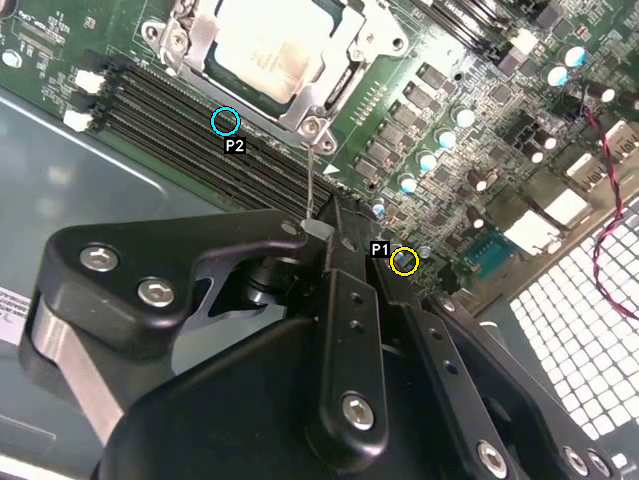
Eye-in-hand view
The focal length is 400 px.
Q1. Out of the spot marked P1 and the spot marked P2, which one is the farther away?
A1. spot marked P1

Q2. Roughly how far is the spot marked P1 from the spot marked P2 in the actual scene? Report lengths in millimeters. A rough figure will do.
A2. 127

